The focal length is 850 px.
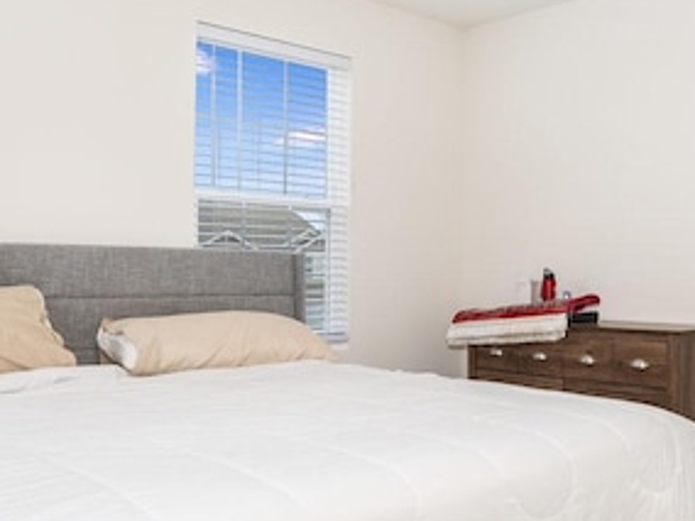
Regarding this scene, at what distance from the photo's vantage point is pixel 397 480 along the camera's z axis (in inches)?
61.0

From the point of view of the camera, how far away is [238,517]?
1303mm

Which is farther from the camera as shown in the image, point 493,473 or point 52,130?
point 52,130

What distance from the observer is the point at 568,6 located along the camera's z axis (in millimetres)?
4584

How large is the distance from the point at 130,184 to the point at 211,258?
46cm

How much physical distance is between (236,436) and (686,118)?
123 inches

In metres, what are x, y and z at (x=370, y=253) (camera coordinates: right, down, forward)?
(0.12, -0.04, 4.54)

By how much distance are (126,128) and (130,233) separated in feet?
1.46

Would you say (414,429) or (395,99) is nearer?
(414,429)

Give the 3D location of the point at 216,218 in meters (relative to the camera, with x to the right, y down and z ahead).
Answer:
(-0.62, -0.19, 3.99)

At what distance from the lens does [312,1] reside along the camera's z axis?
427 cm

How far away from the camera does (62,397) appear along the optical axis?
241 cm

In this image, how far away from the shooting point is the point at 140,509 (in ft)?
4.23

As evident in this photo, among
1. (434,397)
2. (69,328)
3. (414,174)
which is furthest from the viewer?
(414,174)

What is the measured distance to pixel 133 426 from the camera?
1974mm

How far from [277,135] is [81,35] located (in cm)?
113

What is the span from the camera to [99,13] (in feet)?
11.4

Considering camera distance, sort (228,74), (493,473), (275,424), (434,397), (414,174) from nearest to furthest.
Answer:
(493,473) < (275,424) < (434,397) < (228,74) < (414,174)

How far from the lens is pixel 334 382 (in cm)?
274

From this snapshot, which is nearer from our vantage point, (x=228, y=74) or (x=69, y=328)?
(x=69, y=328)

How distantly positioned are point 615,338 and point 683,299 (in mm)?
503

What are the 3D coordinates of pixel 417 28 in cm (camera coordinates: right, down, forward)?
(38, -130, 481)

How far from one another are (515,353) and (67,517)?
10.6 ft
